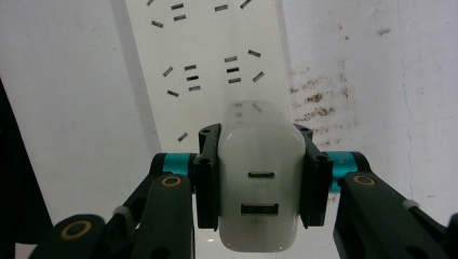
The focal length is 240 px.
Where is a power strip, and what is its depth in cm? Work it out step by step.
Location: (209, 45)
Edges: (144, 78), (282, 58)
Size in pixels = √((282 - 144)² + (78 - 58)²) = 139 px
Physical size ≈ 8.5 cm
Distance from the camera = focal length × physical size / size in pixels = 240 × 8.5 / 139 = 14.7 cm
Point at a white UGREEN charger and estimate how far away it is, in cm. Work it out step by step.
Location: (261, 147)
Edges: (219, 176), (300, 176)
Size in pixels = 300 - 219 = 81 px
Physical size ≈ 2.8 cm
Distance from the camera = focal length × physical size / size in pixels = 240 × 2.8 / 81 = 8.3 cm
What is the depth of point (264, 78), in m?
0.140
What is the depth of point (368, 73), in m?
0.159
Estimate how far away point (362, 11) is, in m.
0.153
